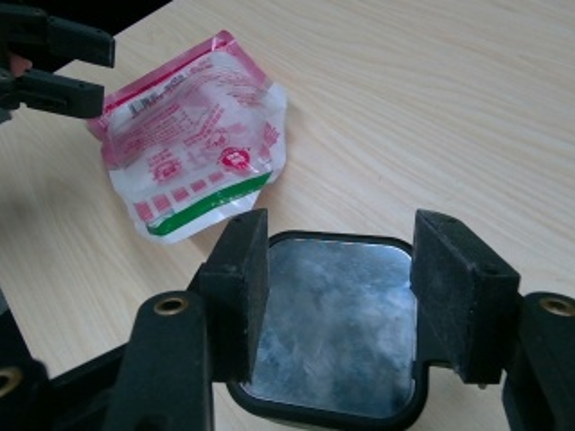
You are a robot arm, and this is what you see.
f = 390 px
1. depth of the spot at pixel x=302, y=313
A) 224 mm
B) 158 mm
B
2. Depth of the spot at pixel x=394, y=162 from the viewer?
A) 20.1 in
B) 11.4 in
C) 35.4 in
B
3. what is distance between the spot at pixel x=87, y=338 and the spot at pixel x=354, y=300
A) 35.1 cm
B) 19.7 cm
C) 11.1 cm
B
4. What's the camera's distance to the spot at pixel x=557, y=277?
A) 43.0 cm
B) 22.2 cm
B
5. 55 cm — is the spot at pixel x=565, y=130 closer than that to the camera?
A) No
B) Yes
B
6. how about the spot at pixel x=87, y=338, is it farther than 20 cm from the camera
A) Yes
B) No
A
